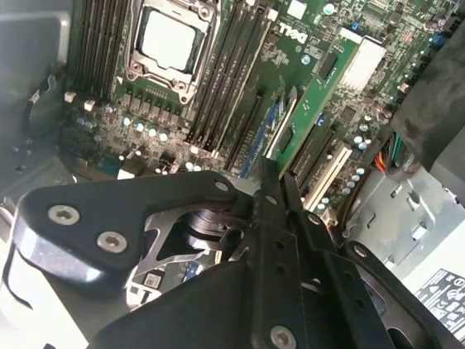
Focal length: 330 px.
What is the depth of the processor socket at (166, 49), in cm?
30.5
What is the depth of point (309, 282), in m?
0.102
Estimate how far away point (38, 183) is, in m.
0.295
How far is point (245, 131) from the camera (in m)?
0.335
